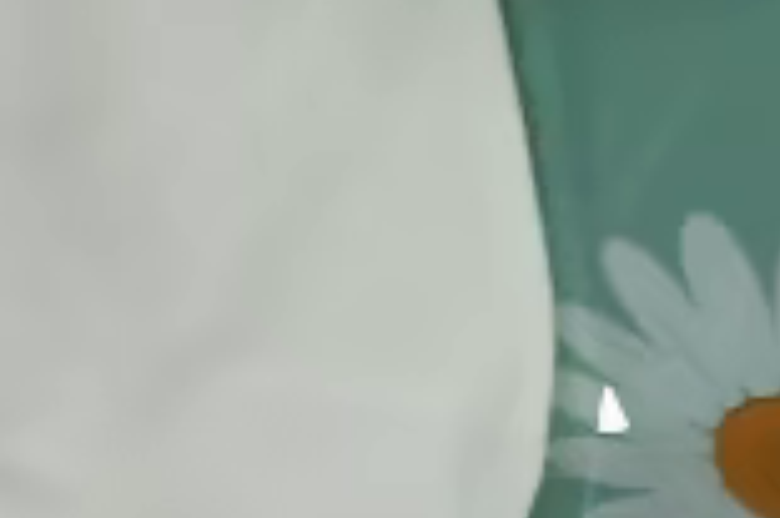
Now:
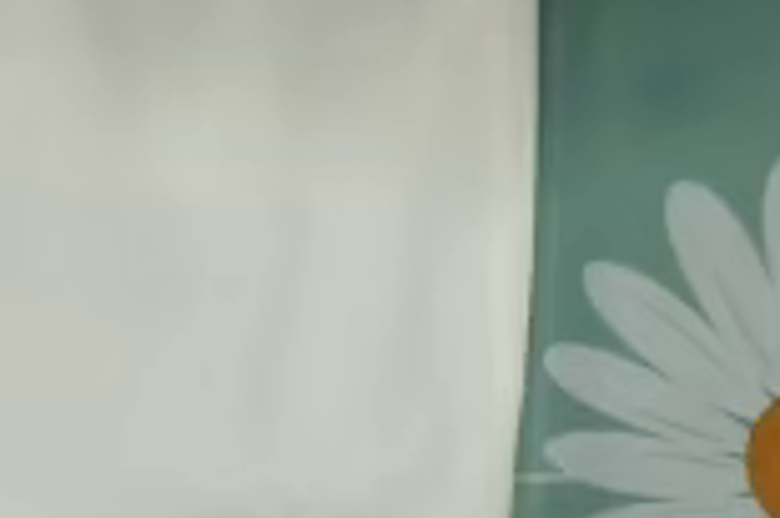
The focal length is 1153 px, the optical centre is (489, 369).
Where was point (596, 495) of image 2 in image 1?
[598, 488]
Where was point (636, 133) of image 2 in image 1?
[562, 200]
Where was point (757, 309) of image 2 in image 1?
[696, 339]
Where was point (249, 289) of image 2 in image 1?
[290, 326]
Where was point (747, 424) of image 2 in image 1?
[709, 432]
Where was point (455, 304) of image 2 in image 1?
[451, 336]
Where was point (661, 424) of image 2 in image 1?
[635, 434]
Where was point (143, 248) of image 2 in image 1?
[203, 296]
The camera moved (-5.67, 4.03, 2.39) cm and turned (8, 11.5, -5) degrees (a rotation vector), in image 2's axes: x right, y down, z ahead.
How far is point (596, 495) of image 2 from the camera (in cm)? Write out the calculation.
Same point in image 1: (598, 488)
Lens distortion: small
Without the rotation = (598, 488) rotated by (-8, -11.5, 5) degrees = (347, 654)
Disparity in x = 347 - 596 = -249 px
Pixels from centre = 347 - 489 = -142 px
Depth = (focal length * move right - pixels from centre * move ahead) / disparity = (1153 * (-5.67) - (-142) * 2.39) / (-249) = (-6537.51 - (-339.38)) / (-249) = -6198.13 / (-249) = 24.9 cm
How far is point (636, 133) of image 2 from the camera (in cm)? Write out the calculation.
Same point in image 1: (562, 200)
Lens distortion: small
Without the rotation = (562, 200) rotated by (-8, -11.5, 5) degrees = (337, 359)
Disparity in x = 337 - 636 = -299 px
Pixels from centre = 337 - 489 = -152 px
Depth = (focal length * move right - pixels from centre * move ahead) / disparity = (1153 * (-5.67) - (-152) * 2.39) / (-299) = (-6537.51 - (-363.28)) / (-299) = -6174.23 / (-299) = 20.6 cm
